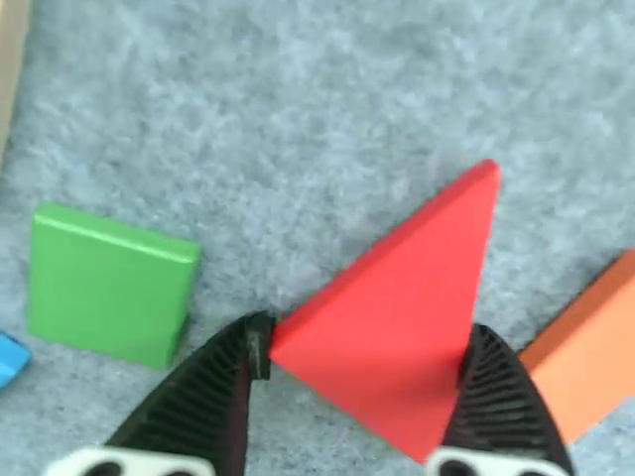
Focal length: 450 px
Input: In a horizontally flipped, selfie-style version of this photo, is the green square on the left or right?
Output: Right.
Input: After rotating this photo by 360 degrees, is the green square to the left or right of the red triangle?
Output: Left.
